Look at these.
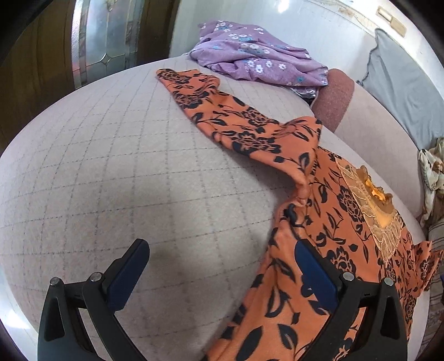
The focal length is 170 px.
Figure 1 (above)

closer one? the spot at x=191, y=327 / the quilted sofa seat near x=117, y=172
The spot at x=191, y=327.
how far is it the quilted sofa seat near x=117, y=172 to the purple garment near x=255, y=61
Approximately 0.470 m.
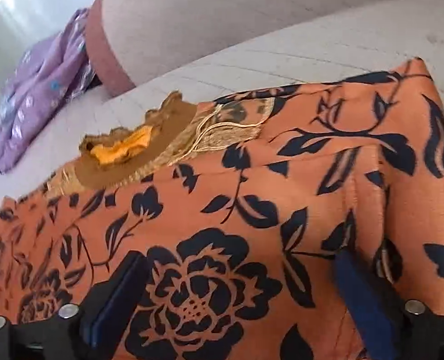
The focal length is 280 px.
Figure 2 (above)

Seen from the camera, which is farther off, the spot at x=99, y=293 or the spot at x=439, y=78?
The spot at x=439, y=78.
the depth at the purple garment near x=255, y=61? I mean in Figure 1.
Approximately 0.383 m.
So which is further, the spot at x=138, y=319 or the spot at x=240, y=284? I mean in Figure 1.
The spot at x=240, y=284.
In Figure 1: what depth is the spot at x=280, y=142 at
Approximately 0.199 m.
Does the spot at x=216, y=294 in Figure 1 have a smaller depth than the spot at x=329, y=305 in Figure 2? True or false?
False.
